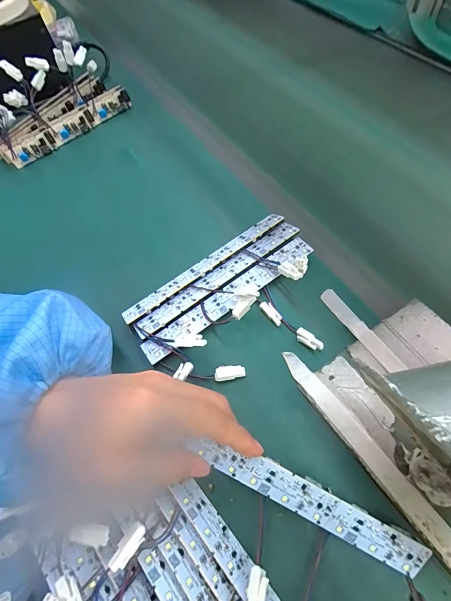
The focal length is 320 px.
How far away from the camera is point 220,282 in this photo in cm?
31.4

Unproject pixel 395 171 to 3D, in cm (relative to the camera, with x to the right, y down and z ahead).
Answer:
(22.8, -17.3, 42.9)

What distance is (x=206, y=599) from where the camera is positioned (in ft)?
0.673

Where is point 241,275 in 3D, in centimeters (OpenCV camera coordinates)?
(1.5, -2.5, 31.8)

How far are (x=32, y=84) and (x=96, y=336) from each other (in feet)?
1.311

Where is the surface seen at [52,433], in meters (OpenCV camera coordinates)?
(-0.105, 0.081, 0.194)

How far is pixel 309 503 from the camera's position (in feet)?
0.703

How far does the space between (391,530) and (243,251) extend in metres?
0.253

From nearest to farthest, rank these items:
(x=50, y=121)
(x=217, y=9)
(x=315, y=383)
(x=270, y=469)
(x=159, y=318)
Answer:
(x=270, y=469)
(x=315, y=383)
(x=159, y=318)
(x=50, y=121)
(x=217, y=9)

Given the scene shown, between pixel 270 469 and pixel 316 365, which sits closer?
pixel 270 469

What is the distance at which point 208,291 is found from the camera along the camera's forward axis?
309 mm

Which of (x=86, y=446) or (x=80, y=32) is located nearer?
(x=86, y=446)

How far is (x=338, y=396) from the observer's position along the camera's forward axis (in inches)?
10.47

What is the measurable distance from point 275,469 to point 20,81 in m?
0.547

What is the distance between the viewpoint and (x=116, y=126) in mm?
482

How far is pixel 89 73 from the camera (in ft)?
1.542

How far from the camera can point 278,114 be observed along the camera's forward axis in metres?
0.441

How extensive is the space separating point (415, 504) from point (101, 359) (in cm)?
25.6

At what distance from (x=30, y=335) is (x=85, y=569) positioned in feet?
0.529

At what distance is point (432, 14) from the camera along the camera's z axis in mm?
530

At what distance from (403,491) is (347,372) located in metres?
0.091

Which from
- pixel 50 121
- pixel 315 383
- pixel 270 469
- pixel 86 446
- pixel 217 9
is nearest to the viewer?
pixel 86 446

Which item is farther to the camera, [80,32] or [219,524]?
[80,32]
